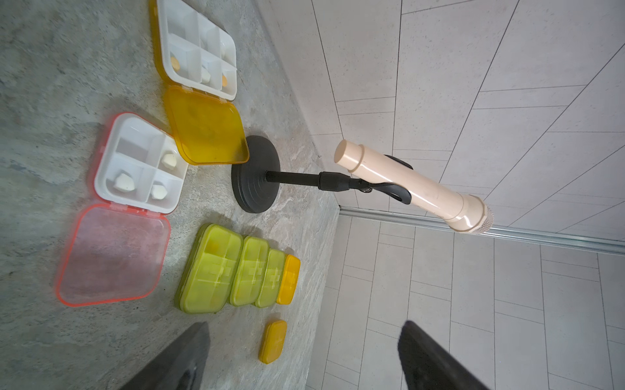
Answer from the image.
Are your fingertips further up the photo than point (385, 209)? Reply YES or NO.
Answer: NO
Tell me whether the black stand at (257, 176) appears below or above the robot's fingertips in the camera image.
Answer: above
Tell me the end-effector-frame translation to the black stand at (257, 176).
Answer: left: 2.7 inches; down: 0.9 inches; forward: 9.5 inches
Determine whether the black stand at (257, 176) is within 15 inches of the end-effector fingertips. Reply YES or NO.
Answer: YES
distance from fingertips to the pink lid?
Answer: 6.9 inches
